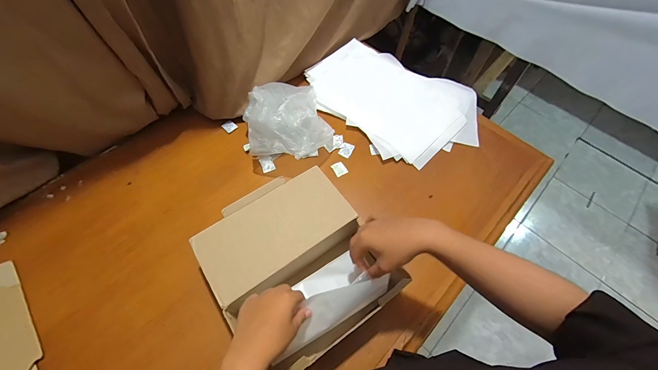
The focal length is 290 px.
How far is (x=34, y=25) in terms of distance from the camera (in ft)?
1.390

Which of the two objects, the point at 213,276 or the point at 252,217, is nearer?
the point at 213,276

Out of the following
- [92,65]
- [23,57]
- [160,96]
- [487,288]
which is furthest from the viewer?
[160,96]

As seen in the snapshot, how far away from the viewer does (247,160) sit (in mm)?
684

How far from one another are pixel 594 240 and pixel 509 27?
1121mm

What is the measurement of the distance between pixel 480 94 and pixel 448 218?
1.220 metres

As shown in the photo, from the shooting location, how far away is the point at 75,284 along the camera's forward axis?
0.536m

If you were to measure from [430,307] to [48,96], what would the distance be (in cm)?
78.1

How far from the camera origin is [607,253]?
4.365 feet

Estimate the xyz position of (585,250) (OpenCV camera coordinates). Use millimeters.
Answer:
(1212, 309, 1359)

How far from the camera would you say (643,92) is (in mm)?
720

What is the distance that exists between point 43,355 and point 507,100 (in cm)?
212.5

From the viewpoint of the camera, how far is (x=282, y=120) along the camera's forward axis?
59.2 centimetres

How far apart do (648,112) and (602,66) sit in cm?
17.1

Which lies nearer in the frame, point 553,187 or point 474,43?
point 474,43

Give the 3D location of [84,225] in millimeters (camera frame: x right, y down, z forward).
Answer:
(-500, 83, 589)

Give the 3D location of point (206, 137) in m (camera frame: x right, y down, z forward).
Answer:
(-0.303, -0.117, 0.709)

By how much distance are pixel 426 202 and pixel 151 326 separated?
591 millimetres

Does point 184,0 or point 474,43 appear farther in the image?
point 474,43

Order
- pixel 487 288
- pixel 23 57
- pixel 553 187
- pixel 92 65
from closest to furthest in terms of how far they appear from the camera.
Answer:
pixel 487 288 < pixel 23 57 < pixel 92 65 < pixel 553 187

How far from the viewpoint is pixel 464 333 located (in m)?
1.194

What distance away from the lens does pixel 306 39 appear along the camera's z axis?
72.4 cm

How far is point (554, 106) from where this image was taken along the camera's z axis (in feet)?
5.602
